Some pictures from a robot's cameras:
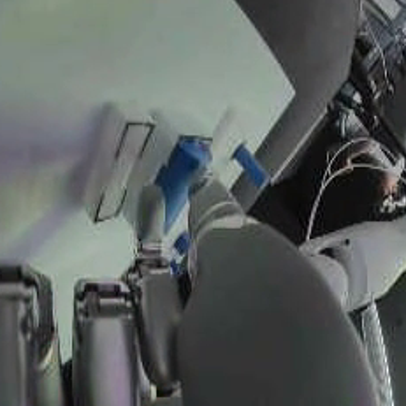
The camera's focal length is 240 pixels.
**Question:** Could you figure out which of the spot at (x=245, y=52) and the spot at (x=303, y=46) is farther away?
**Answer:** the spot at (x=303, y=46)

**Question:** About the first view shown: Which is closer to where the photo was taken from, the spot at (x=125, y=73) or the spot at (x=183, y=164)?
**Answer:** the spot at (x=125, y=73)

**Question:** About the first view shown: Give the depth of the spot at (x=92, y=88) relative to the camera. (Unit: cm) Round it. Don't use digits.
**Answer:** nine centimetres

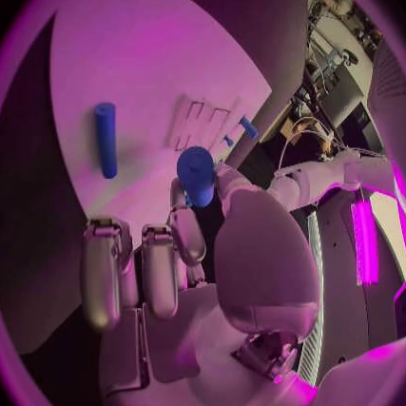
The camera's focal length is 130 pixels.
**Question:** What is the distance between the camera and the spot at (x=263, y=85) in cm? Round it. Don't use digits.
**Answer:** twenty centimetres

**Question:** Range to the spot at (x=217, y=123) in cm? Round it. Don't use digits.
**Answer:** sixteen centimetres

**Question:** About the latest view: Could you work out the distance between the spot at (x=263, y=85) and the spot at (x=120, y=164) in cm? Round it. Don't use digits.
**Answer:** twenty-eight centimetres

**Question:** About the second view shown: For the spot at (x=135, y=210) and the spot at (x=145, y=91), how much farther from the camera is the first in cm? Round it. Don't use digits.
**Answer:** eleven centimetres

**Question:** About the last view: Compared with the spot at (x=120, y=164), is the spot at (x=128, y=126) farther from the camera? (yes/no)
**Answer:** no

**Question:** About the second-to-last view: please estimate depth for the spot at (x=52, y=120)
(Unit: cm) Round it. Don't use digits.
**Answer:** eight centimetres

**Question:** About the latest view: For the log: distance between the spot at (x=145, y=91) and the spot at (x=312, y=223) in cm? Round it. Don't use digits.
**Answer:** three hundred seventy-six centimetres

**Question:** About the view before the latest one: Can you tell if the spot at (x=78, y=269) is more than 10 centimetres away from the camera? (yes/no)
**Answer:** yes

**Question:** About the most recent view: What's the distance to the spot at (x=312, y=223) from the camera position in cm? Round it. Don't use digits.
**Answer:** two hundred fifty-two centimetres

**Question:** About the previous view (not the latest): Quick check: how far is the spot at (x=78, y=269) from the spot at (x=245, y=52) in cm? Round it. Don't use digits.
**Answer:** eighteen centimetres

